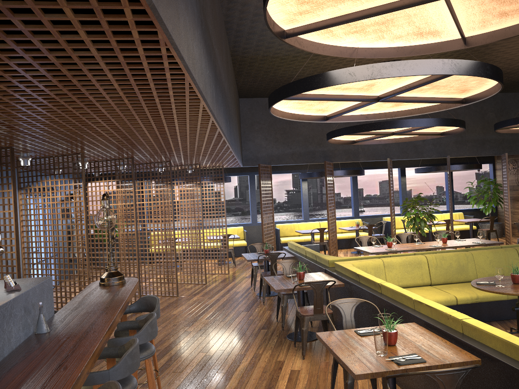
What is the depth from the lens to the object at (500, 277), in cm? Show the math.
Edge pixels: (499, 268), (499, 287)
True size across the view ≈ 21.6 cm
Size in pixels = 287 − 268 = 19 px
Focal length ≈ 450 px
Distance from the camera = focal length × true size / size in pixels = 450 × 21.6 / 19 = 511.6 cm
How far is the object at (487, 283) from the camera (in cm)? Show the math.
Edge pixels: (476, 283), (495, 283)
True size across the view ≈ 22.8 cm
Size in pixels = 495 − 476 = 19 px
Distance from the camera = focal length × true size / size in pixels = 450 × 22.8 / 19 = 540.0 cm
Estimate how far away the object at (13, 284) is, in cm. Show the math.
Edge pixels: (5, 275), (19, 290)
True size across the view ≈ 14.0 cm
Size in pixels = √((19 − 5)² + (290 − 275)²) = 21 px
Distance from the camera = focal length × true size / size in pixels = 450 × 14.0 / 21 = 300.0 cm
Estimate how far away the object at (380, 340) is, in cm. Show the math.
Edge pixels: (378, 328), (383, 356)
True size across the view ≈ 20.5 cm
Size in pixels = √((383 − 378)² + (356 − 328)²) = 28 px
Distance from the camera = focal length × true size / size in pixels = 450 × 20.5 / 28 = 329.5 cm
